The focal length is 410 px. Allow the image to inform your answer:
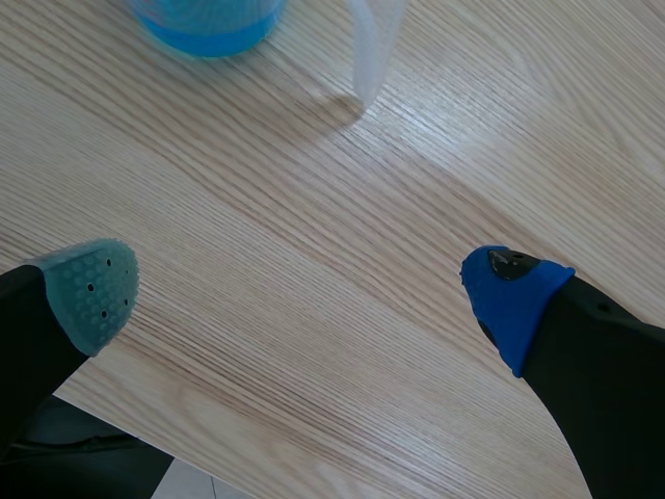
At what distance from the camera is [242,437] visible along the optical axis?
21.2 cm

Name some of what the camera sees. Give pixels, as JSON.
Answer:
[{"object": "blue-liquid beaker", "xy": [213, 26]}]

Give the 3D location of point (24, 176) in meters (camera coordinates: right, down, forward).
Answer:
(-0.149, -0.034, 0.189)

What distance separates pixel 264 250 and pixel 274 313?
0.110 feet

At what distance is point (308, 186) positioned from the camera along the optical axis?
0.215 m

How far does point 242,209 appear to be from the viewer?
0.209 m

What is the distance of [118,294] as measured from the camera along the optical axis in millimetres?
100

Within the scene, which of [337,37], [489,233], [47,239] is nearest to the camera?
[47,239]

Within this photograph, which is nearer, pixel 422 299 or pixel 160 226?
pixel 160 226

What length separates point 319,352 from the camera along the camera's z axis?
0.219 m

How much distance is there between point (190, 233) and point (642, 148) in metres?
0.278

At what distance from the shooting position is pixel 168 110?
20.1 cm

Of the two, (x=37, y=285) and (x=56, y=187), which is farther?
(x=56, y=187)

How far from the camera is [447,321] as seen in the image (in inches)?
9.14

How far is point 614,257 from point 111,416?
0.301 metres

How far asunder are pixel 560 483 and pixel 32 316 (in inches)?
11.60

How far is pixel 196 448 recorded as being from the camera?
0.208 meters

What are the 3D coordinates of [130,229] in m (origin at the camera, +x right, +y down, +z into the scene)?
(-0.103, -0.009, 0.199)
